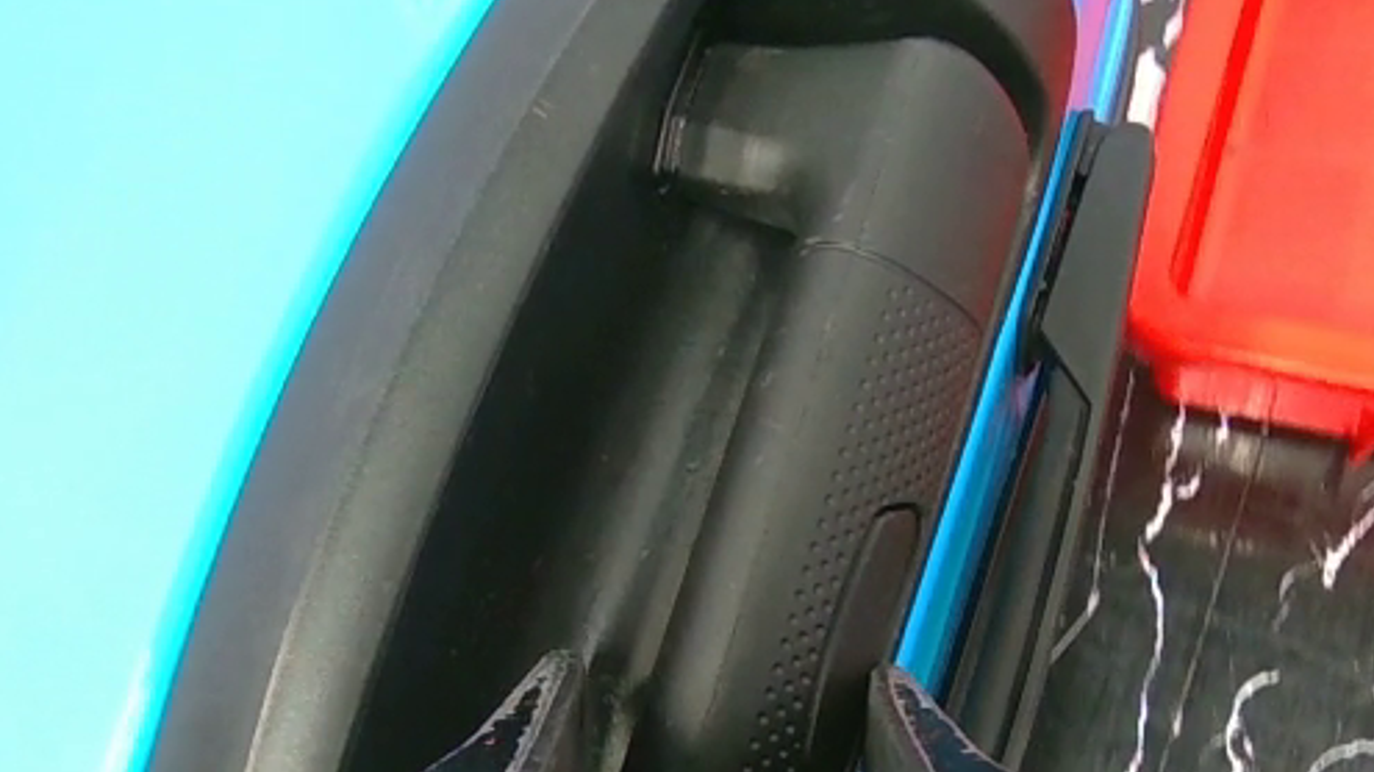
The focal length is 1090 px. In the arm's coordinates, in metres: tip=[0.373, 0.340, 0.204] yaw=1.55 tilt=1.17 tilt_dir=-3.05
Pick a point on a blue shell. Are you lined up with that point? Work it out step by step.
Blue shell: at (117, 290)
Spot straight below the gripper: (725, 692)
Gap right in the picture ≈ -0.085 m
Gap up in the picture ≈ 0.059 m
Picture right, in the arm's axes = (cos(yaw), sin(yaw)) = (cos(1.55), sin(1.55)) = (0.021, 1.000)
Picture up, in the arm's axes = (-sin(yaw), cos(yaw)) = (-1.000, 0.021)
Move = gap right × picture right + gap up × picture up = -0.085 × (0.021, 1.000) + 0.059 × (-1.000, 0.021) = (-0.061, -0.084) m
Goal = tip + move = (0.373, 0.340) + (-0.061, -0.084) = (0.312, 0.256) m
Length of the move = √((-0.061)² + (-0.084)²) = 0.104 m
Lined up (within 0.02 m)? 0.104 ≥ 0.02, so no
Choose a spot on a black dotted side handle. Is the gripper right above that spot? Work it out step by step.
Black dotted side handle: at (784, 567)
Spot straight below the gripper: (725, 692)
Gap right in the picture ≈ 0.013 m
Gap up in the picture ≈ 0.012 m
Picture right, in the arm's axes = (cos(yaw), sin(yaw)) = (cos(1.55), sin(1.55)) = (0.021, 1.000)
Picture up, in the arm's axes = (-sin(yaw), cos(yaw)) = (-1.000, 0.021)
Move = gap right × picture right + gap up × picture up = 0.013 × (0.021, 1.000) + 0.012 × (-1.000, 0.021) = (-0.012, 0.013) m
Goal = tip + move = (0.373, 0.340) + (-0.012, 0.013) = (0.361, 0.353) m
Length of the move = √((-0.012)² + 0.013²) = 0.018 m
Lined up (within 0.02 m)? 0.018 < 0.02, so yes
